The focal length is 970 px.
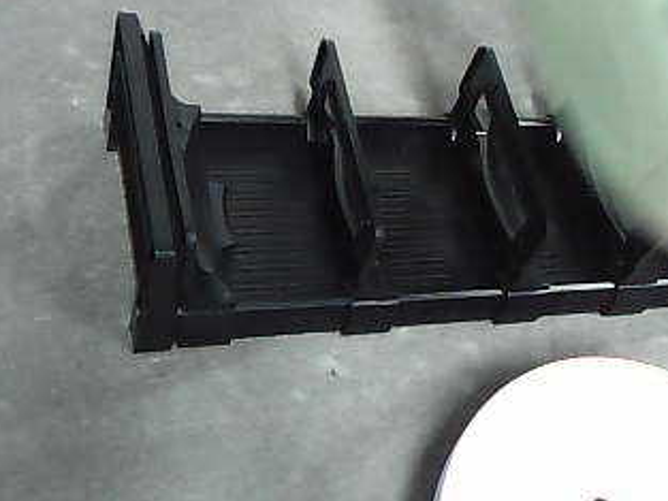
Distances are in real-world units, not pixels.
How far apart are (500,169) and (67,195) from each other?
20.3 centimetres

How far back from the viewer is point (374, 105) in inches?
20.72

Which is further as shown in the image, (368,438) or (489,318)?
(489,318)

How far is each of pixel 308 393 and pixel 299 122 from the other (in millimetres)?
137

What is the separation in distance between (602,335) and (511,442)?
4.06 inches

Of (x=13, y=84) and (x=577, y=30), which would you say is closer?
(x=577, y=30)

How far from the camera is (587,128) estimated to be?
0.337 m

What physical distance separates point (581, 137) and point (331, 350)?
0.513ft

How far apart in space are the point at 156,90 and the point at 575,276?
0.718 feet

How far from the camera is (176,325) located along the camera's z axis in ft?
1.331

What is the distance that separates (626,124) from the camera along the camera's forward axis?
1.016ft

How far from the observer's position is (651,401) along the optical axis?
44.1 centimetres

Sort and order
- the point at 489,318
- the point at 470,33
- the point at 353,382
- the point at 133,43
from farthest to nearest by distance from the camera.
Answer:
the point at 470,33 → the point at 489,318 → the point at 353,382 → the point at 133,43

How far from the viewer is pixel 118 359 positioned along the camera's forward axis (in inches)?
16.15

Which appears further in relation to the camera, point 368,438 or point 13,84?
point 13,84

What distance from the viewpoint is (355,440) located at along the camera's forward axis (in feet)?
1.377

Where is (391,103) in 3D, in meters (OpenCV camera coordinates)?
(0.031, -0.080, 0.530)

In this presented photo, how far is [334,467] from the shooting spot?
41.0 cm

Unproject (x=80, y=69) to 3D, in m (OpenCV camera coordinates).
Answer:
(-0.124, -0.088, 0.486)

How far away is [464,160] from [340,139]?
10.4 cm

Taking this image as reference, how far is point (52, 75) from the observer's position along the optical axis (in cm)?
48.0

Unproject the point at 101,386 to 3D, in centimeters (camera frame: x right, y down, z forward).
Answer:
(-9.6, 5.7, 40.2)

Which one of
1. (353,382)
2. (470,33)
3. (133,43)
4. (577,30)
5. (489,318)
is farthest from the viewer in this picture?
(470,33)
